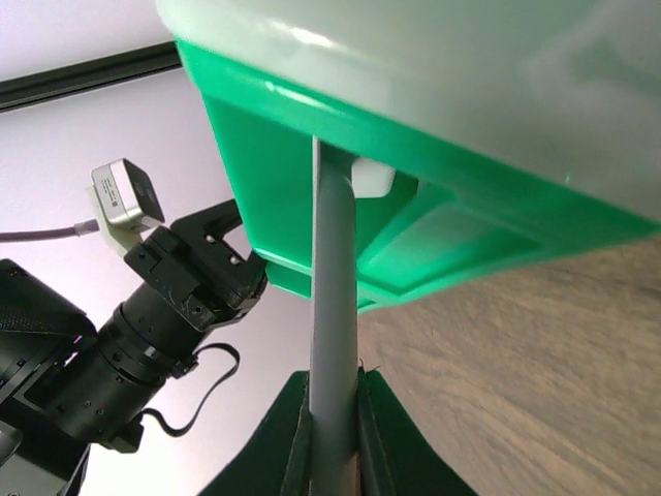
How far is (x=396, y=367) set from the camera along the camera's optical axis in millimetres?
357

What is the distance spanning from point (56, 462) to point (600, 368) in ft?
0.961

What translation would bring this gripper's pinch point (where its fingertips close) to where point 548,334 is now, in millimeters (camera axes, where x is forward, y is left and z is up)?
(35, -70, 6)

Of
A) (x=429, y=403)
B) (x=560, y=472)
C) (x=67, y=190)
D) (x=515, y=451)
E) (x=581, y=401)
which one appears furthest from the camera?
(x=67, y=190)

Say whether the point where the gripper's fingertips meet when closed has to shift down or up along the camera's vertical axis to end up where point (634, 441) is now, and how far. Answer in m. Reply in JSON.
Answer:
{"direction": "down", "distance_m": 0.019}

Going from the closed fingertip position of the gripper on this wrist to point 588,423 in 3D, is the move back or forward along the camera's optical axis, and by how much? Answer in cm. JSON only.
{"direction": "forward", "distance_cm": 3.0}

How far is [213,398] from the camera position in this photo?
2.131 ft

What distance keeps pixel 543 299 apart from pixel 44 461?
0.940ft

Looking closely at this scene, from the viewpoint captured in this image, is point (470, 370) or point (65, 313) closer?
point (470, 370)

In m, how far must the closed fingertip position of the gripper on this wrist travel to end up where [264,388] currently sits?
0.610

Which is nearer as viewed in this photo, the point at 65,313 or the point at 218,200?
the point at 65,313

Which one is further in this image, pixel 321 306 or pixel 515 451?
pixel 515 451

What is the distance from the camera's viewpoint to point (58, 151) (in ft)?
1.941

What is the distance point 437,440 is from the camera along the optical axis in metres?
0.305

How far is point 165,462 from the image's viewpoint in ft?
2.110

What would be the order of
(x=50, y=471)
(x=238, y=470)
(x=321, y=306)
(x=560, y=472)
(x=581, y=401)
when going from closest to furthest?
(x=238, y=470) → (x=321, y=306) → (x=581, y=401) → (x=560, y=472) → (x=50, y=471)

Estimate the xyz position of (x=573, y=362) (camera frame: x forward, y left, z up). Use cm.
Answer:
(12.3, -7.6, -3.5)

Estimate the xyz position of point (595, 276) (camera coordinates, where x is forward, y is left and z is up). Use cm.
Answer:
(10.4, -6.9, -0.7)

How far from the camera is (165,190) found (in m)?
0.621

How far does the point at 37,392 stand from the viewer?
0.241 m

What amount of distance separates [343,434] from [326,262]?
0.112ft

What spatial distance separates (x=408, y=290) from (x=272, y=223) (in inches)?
2.41

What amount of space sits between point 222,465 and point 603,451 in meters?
0.666

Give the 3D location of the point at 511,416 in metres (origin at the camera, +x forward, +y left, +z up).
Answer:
(0.174, -0.080, -0.074)

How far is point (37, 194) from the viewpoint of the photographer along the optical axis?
589 millimetres

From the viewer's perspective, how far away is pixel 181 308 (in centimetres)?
22.8

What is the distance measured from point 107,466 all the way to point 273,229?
668 millimetres
